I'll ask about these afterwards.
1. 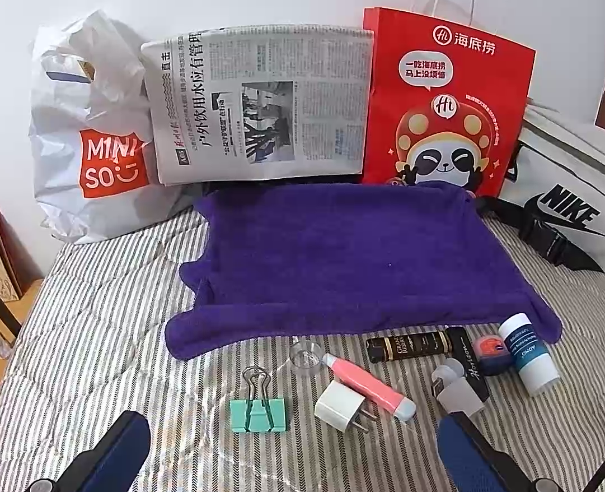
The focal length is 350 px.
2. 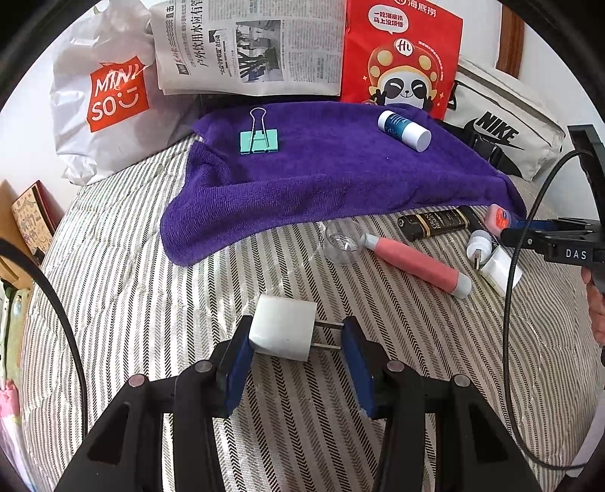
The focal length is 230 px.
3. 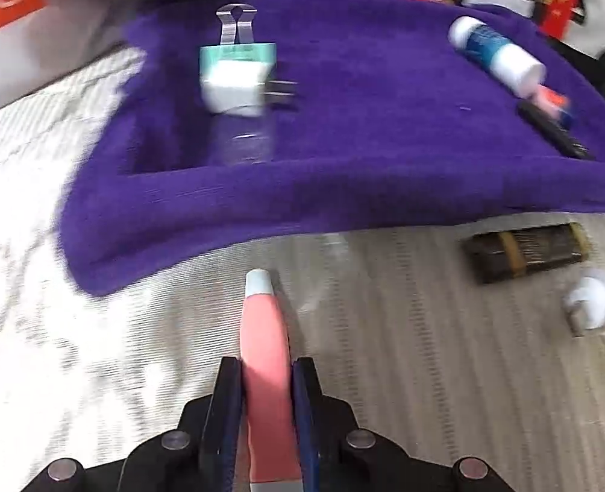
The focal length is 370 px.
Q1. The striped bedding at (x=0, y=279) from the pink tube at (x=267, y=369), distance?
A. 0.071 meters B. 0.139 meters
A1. B. 0.139 meters

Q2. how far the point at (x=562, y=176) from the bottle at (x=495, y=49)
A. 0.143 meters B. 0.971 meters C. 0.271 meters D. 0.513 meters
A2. A. 0.143 meters

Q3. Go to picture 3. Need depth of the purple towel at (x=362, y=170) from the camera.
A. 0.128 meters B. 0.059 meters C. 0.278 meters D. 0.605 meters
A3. A. 0.128 meters

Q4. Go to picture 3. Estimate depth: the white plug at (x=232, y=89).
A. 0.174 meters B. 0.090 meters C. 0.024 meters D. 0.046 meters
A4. A. 0.174 meters

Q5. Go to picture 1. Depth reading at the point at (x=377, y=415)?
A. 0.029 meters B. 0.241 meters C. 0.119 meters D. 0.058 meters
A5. B. 0.241 meters

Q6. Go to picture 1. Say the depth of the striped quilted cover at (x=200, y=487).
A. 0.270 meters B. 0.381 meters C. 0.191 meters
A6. C. 0.191 meters

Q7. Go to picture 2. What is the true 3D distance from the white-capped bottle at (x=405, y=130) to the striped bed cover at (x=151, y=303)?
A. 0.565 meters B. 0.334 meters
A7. B. 0.334 meters

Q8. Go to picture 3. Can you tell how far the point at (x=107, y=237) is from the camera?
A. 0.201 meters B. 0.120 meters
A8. B. 0.120 meters

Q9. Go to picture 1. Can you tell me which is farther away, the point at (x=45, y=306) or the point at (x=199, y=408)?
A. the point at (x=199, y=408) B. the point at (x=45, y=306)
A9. B. the point at (x=45, y=306)

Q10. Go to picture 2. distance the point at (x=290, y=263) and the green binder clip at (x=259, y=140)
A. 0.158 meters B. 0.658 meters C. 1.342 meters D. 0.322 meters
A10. A. 0.158 meters

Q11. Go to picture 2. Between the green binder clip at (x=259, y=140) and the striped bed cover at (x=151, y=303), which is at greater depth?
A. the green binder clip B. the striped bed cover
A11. A. the green binder clip

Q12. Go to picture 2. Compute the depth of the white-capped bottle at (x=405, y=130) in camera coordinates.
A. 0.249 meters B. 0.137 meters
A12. A. 0.249 meters

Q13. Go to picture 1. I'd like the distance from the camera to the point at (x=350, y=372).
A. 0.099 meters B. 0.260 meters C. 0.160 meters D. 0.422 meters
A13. B. 0.260 meters

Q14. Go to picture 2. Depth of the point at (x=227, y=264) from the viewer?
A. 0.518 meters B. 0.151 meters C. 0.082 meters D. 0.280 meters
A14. B. 0.151 meters

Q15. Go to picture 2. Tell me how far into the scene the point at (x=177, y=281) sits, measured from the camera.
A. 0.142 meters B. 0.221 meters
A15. A. 0.142 meters

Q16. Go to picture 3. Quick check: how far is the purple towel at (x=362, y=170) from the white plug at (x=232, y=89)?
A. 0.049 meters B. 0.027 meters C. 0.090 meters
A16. C. 0.090 meters

